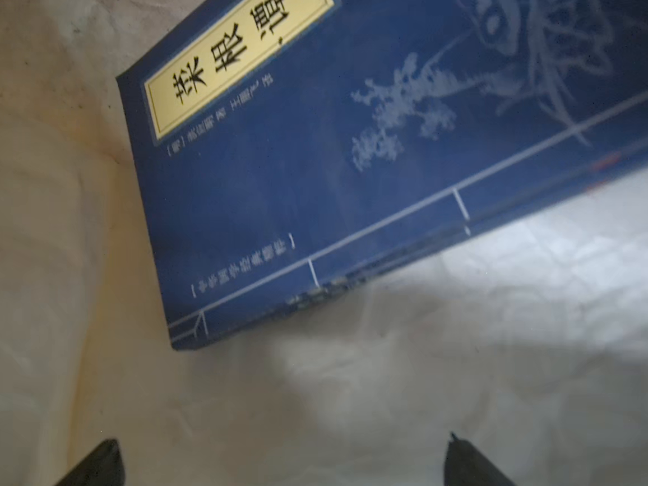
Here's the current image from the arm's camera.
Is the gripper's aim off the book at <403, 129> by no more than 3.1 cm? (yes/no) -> no
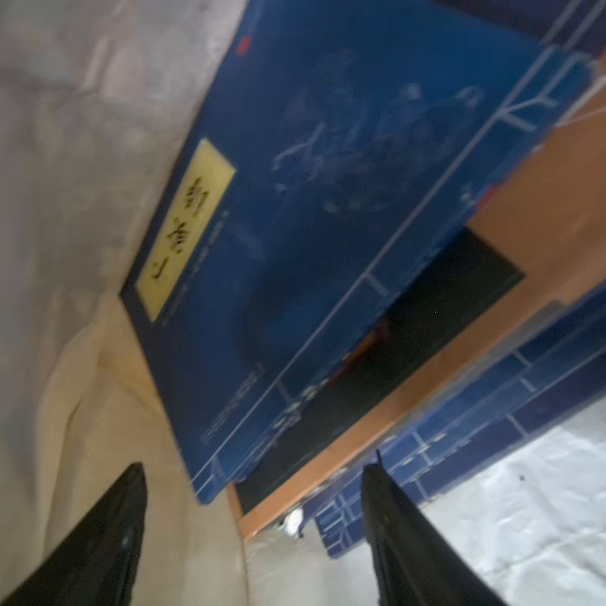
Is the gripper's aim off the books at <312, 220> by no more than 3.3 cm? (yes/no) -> no
